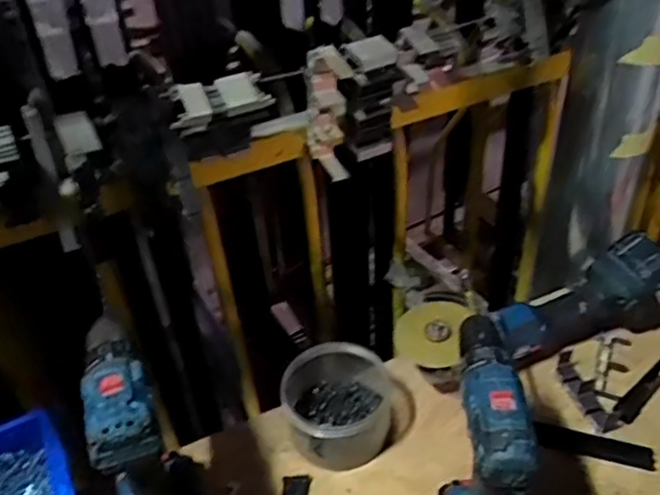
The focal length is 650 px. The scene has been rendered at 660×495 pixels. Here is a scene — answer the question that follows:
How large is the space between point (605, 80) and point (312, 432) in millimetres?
483

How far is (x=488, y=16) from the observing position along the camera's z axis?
2.707ft

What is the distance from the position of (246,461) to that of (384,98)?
44.4 centimetres

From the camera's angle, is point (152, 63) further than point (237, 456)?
Yes

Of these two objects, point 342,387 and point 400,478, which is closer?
point 400,478

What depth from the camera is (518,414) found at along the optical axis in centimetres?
47.1

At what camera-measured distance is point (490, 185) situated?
6.966ft

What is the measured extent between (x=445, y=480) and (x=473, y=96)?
49.3cm

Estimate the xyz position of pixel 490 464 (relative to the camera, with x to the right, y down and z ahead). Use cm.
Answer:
(11.3, 15.2, 45.5)

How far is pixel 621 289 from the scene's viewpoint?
0.744 meters

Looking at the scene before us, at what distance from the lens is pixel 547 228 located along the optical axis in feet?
4.165

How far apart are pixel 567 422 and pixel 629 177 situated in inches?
14.94

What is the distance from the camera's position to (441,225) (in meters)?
2.111

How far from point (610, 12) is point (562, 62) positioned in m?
0.140

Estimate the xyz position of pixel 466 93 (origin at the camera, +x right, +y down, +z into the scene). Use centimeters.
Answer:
(17.7, -20.0, 84.1)

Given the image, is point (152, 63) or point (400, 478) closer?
point (400, 478)

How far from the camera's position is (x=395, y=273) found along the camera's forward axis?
1.006 metres

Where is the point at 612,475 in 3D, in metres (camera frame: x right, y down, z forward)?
(0.290, 0.233, 0.660)

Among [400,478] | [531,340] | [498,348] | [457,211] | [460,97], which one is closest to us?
[498,348]

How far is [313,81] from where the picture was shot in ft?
2.412

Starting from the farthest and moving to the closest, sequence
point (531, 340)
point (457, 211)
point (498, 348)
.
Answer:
point (457, 211)
point (531, 340)
point (498, 348)

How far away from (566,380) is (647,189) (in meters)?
0.597

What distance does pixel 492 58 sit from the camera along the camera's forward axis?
88.3 cm
